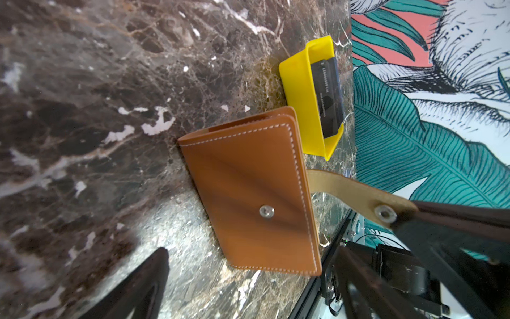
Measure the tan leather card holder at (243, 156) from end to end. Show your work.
True span ≈ 10.5 cm
Opposite edges: (235, 121), (276, 271)
Apparent span = √((276 - 235)² + (271 - 121)²) = 156 px
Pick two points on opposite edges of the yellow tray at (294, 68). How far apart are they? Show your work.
True span ≈ 11.6 cm
Opposite edges: (305, 48), (319, 155)
Apparent span = √((319 - 305)² + (155 - 48)²) = 108 px
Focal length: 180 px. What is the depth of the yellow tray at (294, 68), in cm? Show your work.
Distance from the camera = focal length · true span / apparent span = 180 · 11.6 / 108 = 19.3 cm
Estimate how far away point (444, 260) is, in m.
0.088
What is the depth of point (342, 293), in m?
0.087
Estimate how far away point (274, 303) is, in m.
0.212
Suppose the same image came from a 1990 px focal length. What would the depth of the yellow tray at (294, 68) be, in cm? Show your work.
Distance from the camera = focal length · true span / apparent span = 1990 · 11.6 / 108 = 213.7 cm
